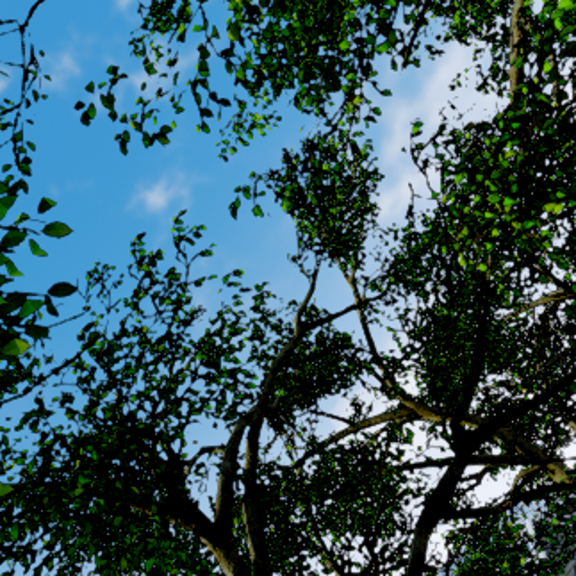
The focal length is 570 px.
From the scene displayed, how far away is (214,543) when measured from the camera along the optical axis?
9.64 metres

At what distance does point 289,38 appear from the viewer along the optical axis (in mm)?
4330

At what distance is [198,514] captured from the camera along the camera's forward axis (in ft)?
32.7

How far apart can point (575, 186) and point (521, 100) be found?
1221mm

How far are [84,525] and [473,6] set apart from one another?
10963mm

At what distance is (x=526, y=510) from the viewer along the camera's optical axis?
49531 mm

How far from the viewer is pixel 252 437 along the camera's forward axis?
10202 mm

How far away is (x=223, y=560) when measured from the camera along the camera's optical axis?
9385 millimetres

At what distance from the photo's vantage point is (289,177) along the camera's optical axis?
6.93 m

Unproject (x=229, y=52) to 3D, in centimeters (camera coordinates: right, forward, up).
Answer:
(-59, 523, 223)

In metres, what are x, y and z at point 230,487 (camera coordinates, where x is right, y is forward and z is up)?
(-1.16, 10.70, -3.62)

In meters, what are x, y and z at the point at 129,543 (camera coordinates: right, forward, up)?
(-1.67, 5.82, -2.59)

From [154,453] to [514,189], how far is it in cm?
572

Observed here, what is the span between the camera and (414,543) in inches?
295

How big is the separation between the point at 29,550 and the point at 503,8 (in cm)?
2300

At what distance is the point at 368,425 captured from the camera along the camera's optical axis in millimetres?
20391
